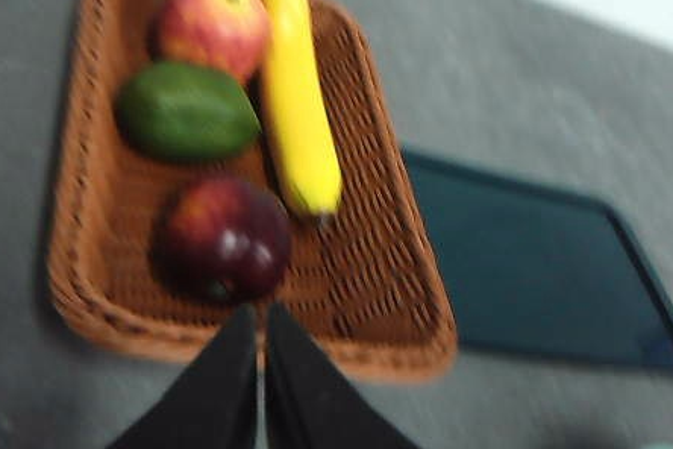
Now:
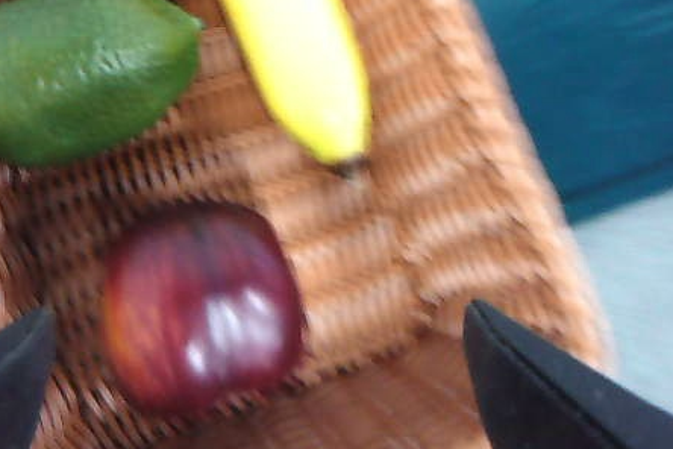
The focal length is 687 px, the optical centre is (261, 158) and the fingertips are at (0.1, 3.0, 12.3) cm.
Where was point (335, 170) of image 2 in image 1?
[313, 220]
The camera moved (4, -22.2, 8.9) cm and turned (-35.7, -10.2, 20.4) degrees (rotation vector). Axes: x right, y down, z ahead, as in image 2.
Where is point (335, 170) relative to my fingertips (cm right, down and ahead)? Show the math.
Same point in image 1: (313, 220)
Lens distortion: small
With the camera's turn undone = (313, 220) rotated by (35.7, 10.2, -20.4) degrees = (394, -299)
Parallax in y = -299 - 170 = -469 px
Pixels from centre = -299 - 158 = -457 px
Depth = (focal length · move down - pixels from centre · move ahead) / parallax = (687 · (-22.2) - (-457) · 8.9) / (-469) = (-15251.4 - (-4067.3)) / (-469) = -11184.1 / (-469) = 23.8 cm
Right of the camera = (x - centre x) · depth / focal length = (335 - 261) · 23.8 / 687 = 2.6 cm
Down from the camera = (y - centre y) · depth / focal length = (170 - 158) · 23.8 / 687 = 0.4 cm
From the fingertips = (right, down, depth) - fingertips = (2.6, 0.4, 23.8) - (0.1, 3.0, 12.3) = (2.5, -2.6, 11.5) cm
Is that point where the fingertips would close? no
